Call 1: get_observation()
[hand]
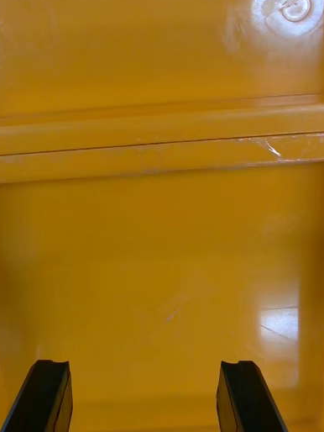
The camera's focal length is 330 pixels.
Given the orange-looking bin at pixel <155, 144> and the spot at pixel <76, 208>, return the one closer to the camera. orange-looking bin at pixel <155, 144>
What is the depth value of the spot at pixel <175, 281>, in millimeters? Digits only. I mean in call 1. 278
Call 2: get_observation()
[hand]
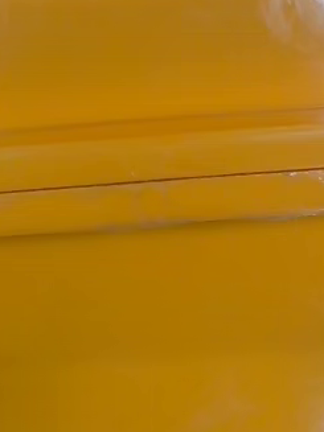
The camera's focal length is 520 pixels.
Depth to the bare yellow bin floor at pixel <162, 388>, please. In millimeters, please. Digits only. 266
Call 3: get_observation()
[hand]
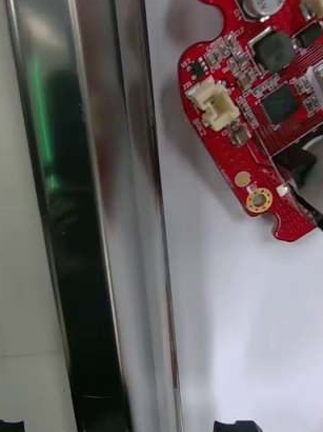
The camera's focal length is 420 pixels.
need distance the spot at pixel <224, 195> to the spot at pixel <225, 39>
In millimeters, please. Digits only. 36
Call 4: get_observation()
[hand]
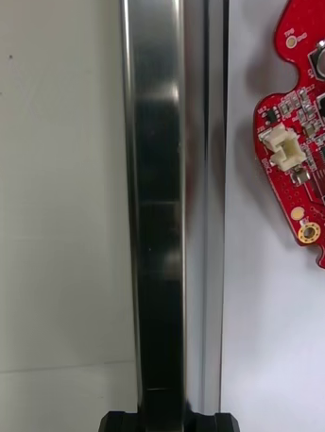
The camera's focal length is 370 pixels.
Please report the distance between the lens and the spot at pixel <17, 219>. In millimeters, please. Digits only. 106
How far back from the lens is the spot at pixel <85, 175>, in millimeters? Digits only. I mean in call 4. 101
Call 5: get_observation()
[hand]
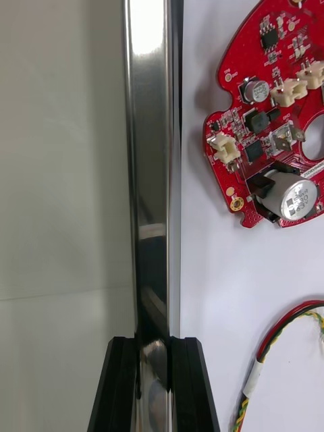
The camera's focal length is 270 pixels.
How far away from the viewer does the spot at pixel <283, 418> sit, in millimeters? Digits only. 172
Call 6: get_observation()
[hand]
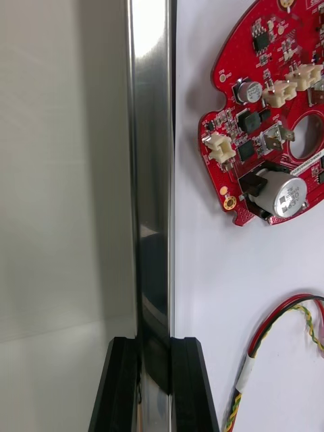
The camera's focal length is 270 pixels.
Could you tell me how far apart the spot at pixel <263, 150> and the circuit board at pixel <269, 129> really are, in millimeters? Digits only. 10
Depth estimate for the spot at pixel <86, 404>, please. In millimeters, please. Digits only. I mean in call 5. 138
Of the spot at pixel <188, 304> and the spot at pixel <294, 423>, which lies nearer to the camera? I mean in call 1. spot at pixel <188, 304>
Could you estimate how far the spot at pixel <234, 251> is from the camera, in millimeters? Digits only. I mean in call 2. 254
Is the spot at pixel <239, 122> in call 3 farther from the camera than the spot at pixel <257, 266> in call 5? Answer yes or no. no
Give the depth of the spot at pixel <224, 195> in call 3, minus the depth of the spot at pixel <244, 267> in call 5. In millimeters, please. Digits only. -26
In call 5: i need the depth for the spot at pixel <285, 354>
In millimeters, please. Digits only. 155
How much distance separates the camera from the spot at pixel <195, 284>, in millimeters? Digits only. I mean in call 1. 280
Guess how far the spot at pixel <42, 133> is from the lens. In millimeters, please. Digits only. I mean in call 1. 173
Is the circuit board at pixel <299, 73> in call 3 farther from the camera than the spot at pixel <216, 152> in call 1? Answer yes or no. no
